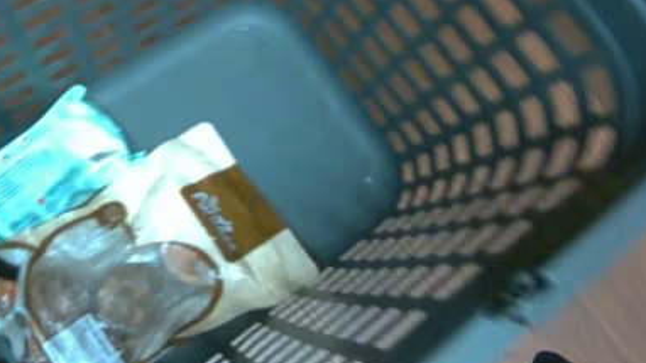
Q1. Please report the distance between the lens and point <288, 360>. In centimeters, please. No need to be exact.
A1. 30 centimeters.

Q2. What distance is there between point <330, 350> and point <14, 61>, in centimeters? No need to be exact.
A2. 27 centimeters.

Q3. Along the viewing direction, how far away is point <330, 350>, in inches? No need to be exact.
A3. 11 inches.

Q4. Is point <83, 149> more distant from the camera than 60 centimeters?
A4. No.

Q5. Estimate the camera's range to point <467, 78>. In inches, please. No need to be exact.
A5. 15 inches.

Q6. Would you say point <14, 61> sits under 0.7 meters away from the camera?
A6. Yes.

